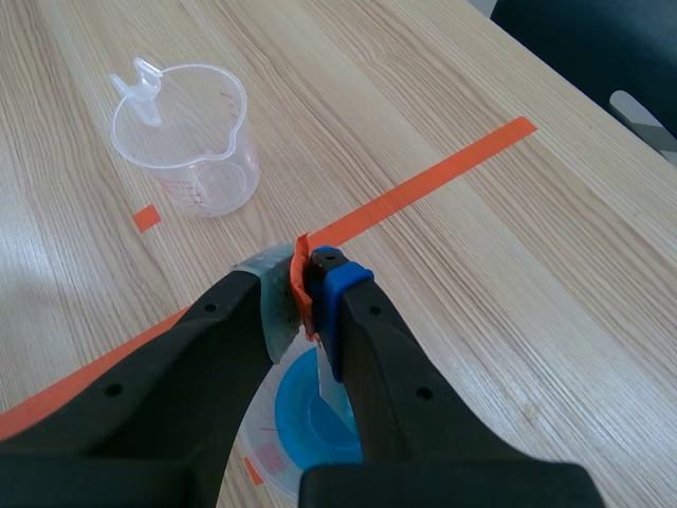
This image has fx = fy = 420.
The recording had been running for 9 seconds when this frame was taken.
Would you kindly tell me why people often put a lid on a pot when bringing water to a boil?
A lid traps heat, so the water boils sooner.
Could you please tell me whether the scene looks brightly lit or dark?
Brightly lit
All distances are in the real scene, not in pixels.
distance the point at (63, 417) and the point at (26, 375)
About 311 mm
From the camera, how far is the blue solution at (308, 414)?
About 265 mm
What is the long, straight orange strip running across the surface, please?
A strip of tape
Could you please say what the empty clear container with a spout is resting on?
The clear container is resting on a wood-grain table.
Are the camera and the point at (445, 77) separated by more than 300 mm? Yes or no?
Yes
Check whether the distance from the camera to the point at (553, 312) exceeds 200 mm. Yes or no?
Yes
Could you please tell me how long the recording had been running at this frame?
The recording had been running for 9 seconds.
